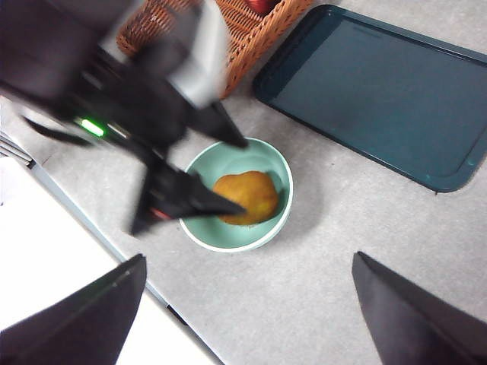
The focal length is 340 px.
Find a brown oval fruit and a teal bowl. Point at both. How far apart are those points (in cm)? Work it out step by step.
Brown oval fruit: pixel (245, 197), depth ≈ 33.4 cm
Teal bowl: pixel (199, 233), depth ≈ 34.3 cm
Difference in the image plane ≈ 5.8 cm
Depth difference = 34.3 - 33.4 = 0.9 cm
Straight-line distance = √(difference in the image plane² + depth difference²) = √(5.8² + 0.9²) = 5.9 cm
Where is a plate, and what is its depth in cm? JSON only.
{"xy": [381, 91], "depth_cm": 39.1}
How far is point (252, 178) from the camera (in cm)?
34.3
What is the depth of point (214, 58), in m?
0.194
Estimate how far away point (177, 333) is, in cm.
35.0
